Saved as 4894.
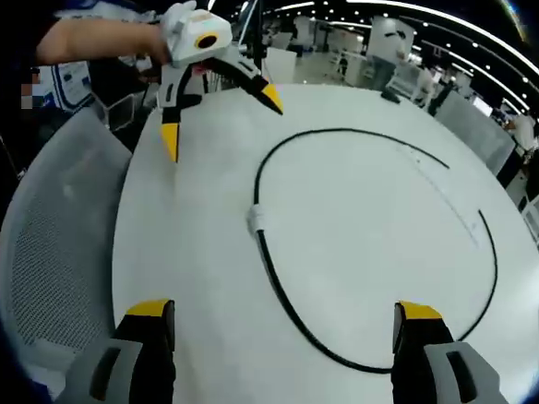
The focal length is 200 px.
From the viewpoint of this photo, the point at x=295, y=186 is 10.6 inches away.
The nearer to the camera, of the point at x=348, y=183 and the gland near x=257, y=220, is the gland near x=257, y=220.
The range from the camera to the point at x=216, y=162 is 12.1 inches.
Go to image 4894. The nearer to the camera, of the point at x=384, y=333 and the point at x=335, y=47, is the point at x=384, y=333.
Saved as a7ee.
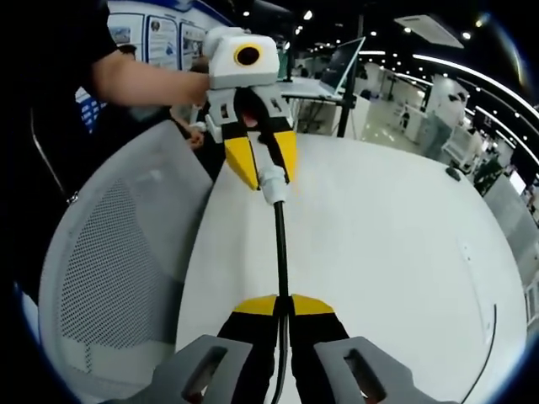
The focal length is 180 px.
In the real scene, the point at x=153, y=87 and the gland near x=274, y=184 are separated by 10.6 inches, point to point.
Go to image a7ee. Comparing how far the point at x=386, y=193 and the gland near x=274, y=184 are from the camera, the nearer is the gland near x=274, y=184.
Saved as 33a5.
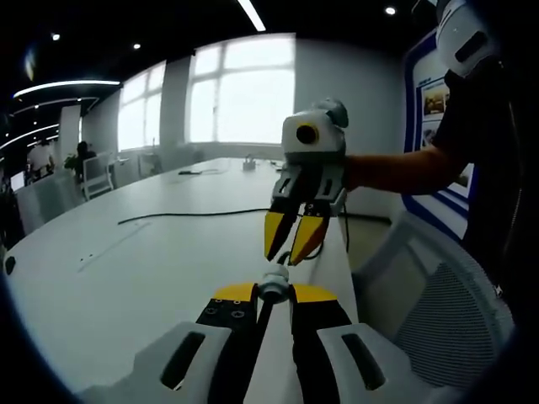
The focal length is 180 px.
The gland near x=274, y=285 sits 4.3 inches from the camera.
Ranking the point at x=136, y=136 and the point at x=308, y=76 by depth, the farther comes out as the point at x=136, y=136.
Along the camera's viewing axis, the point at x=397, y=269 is 9.2 inches out.
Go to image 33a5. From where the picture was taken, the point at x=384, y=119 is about 72.6 inches away.
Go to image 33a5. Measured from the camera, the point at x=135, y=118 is 108.0 inches away.
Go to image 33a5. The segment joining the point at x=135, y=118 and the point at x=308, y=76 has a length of 143.3 inches.
